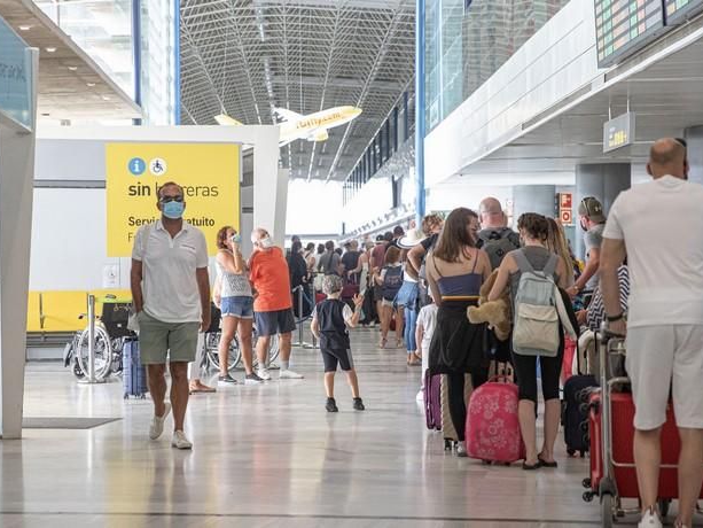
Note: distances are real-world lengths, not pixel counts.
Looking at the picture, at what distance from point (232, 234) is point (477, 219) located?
16.1ft

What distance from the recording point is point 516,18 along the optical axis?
18.4 meters

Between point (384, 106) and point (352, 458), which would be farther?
point (384, 106)

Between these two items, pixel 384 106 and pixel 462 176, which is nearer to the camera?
pixel 462 176

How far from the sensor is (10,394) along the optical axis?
848 cm

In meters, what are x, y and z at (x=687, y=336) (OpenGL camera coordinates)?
(1.26, -0.27, -4.84)

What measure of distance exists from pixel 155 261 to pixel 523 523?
3.34m

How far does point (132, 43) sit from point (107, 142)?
687 cm

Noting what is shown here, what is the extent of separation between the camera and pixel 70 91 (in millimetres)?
18675

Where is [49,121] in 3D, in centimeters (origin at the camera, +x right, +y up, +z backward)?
(-548, 259, -2359)

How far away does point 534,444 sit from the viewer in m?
7.04

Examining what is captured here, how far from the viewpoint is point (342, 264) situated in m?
25.6

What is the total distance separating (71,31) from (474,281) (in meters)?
10.2

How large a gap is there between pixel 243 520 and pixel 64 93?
46.9ft

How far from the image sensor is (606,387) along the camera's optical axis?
17.1 ft

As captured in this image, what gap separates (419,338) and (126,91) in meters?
9.40

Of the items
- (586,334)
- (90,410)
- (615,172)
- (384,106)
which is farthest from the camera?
(384,106)

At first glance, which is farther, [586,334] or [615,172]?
[615,172]

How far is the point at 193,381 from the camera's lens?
1229 centimetres

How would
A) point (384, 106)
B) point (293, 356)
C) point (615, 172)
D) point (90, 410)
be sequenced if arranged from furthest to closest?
point (384, 106)
point (615, 172)
point (293, 356)
point (90, 410)

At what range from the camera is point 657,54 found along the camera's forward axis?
430 inches

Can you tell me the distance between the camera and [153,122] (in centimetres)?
2424

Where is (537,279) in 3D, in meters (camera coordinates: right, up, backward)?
(0.99, -0.08, -6.89)
